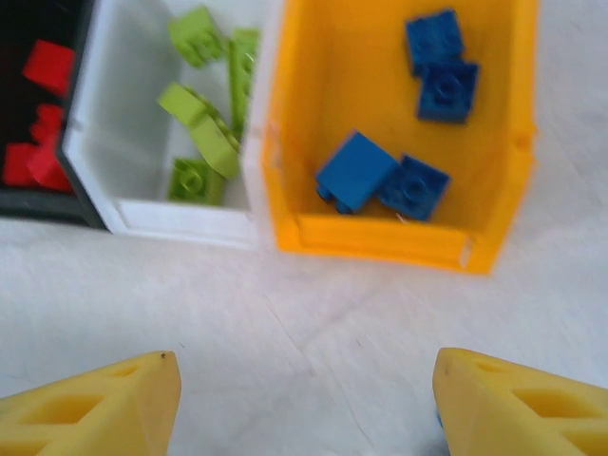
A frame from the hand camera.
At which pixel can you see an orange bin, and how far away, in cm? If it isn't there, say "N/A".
x=380, y=238, 20.3 cm
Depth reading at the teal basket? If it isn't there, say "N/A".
N/A
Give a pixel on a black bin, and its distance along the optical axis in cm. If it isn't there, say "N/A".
x=38, y=201, 26.0 cm
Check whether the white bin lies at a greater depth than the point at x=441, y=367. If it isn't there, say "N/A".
Yes.
